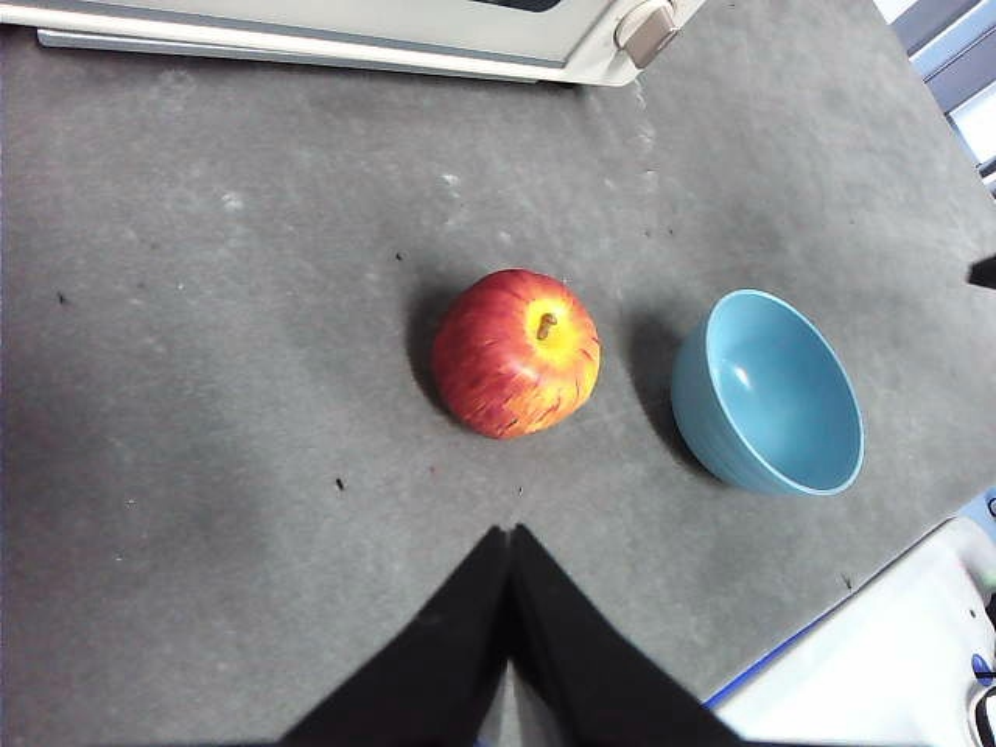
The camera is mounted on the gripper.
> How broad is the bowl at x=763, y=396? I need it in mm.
116 mm
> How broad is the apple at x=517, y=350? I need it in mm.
76 mm
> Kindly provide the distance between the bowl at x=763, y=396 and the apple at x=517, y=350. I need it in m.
0.226 m
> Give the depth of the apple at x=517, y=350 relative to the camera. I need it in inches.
11.7 in
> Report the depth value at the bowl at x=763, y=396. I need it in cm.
45.4 cm
